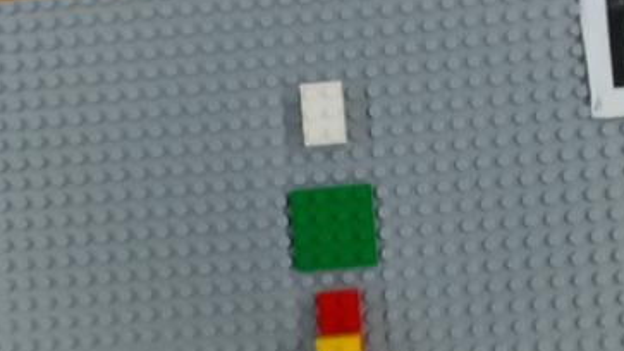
Question: Pushing the baseplate over toward the green brick @ 334,234: left or right, camera view?
Answer: right

Question: If a bug swapped left and right in a detector, which object would it wrongly call the left one, the baseplate or the green brick @ 334,234?
Answer: the green brick

